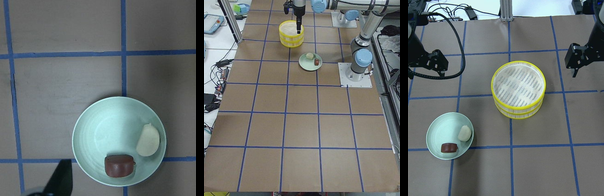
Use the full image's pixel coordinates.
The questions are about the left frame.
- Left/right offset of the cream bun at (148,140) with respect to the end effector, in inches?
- right: 1.8 in
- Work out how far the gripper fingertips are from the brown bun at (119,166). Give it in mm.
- 298 mm
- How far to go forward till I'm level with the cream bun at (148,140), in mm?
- 266 mm
